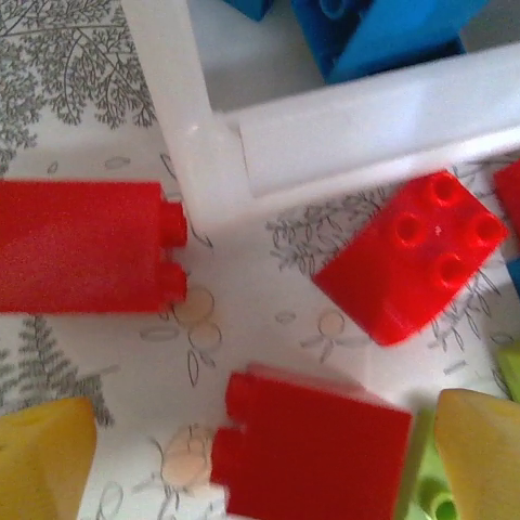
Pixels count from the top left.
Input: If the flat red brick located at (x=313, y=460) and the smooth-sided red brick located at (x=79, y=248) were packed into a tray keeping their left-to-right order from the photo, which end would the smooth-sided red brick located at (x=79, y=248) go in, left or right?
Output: left
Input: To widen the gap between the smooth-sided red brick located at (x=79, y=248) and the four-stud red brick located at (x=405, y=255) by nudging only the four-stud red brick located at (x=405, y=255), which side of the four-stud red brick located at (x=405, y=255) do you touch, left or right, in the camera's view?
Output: left
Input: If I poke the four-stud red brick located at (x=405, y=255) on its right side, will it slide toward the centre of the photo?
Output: yes
